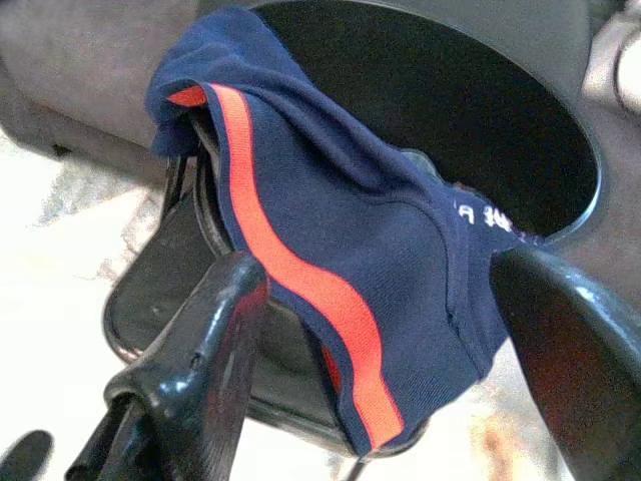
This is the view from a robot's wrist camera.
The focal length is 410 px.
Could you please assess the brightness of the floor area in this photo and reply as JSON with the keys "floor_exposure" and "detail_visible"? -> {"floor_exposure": "overexposed", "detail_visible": "limited"}
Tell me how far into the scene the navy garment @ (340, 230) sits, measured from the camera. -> 199 millimeters
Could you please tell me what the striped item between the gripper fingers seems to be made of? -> Soft woven or knitted fabric.
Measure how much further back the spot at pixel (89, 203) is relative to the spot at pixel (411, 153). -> 491 millimeters
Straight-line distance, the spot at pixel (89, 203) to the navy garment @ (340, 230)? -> 937 millimeters
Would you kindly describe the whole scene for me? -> A navy piece of fabric with an orange-red stripe and some white lettering is draped over the edge of a dark, open container. Two dark, shiny gripper fingers reach in from the lower part of the view. Behind them are a brownish-grey surface and a very bright, pale floor.
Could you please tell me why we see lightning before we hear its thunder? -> Light travels through air far faster than sound does, so the flash reaches us first.
